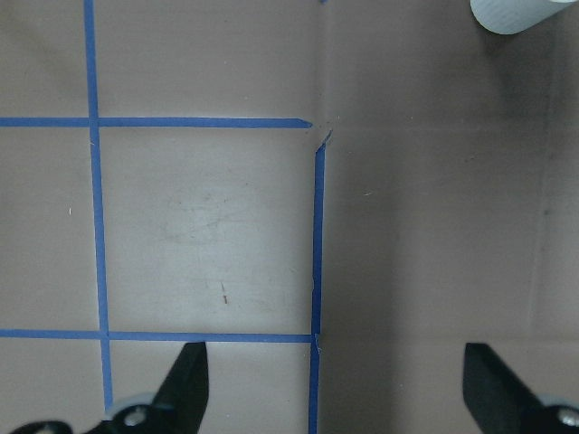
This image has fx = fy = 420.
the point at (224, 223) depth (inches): 18.0
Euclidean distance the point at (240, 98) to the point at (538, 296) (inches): 15.5
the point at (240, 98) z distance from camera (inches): 17.3
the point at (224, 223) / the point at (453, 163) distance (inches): 10.0
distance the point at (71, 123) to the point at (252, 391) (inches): 14.1
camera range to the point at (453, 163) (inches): 17.6
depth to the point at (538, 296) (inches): 18.3
